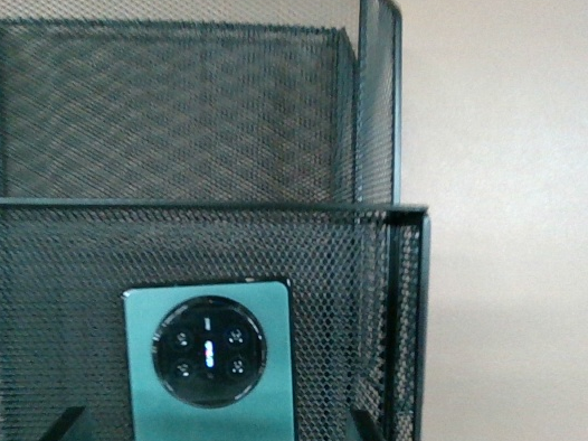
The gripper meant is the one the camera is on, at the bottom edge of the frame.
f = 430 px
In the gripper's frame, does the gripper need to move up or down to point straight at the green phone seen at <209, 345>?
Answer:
up
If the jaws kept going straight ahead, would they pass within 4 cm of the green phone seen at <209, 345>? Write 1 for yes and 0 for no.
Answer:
1
